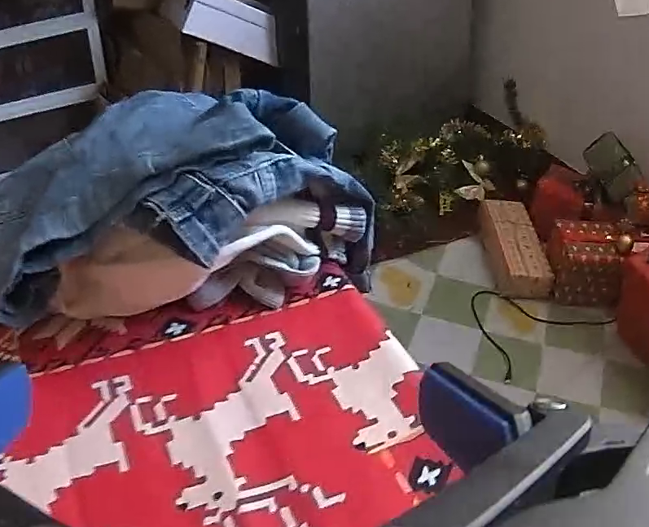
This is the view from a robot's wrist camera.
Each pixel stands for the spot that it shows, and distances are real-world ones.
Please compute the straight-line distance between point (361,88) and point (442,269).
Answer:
Estimated: 54.2 centimeters.
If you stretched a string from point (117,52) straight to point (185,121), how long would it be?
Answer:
approx 127.3 centimeters
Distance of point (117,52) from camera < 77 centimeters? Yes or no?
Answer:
No
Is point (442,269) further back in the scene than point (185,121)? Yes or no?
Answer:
Yes
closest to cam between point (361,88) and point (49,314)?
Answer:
Should be point (49,314).
